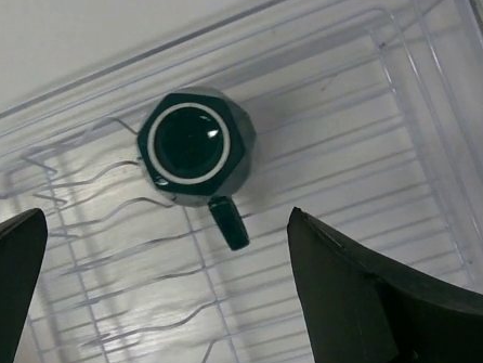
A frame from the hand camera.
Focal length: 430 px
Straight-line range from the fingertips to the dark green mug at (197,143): ten centimetres.
